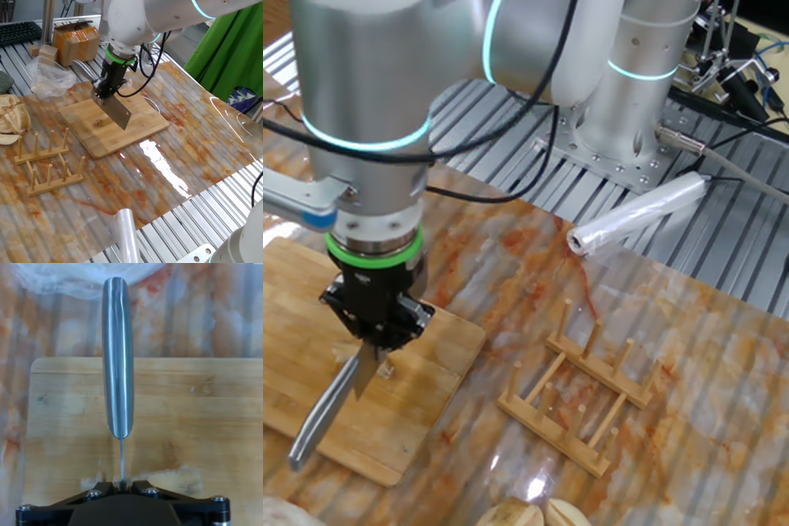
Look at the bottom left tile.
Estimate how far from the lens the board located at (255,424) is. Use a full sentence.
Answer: Relative to the camera, the board located at (255,424) sits at a depth of 308 mm.
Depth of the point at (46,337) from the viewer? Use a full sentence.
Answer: Measured from the camera, the point at (46,337) is 347 mm away.
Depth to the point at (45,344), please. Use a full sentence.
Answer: Judging by eye, the point at (45,344) is 346 mm from the camera.
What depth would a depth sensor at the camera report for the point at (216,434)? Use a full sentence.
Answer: Relative to the camera, the point at (216,434) sits at a depth of 307 mm.
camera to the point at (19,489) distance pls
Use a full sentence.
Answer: From the viewpoint of this photo, the point at (19,489) is 320 mm away.
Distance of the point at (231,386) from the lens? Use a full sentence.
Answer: The z-distance from the camera to the point at (231,386) is 315 mm.
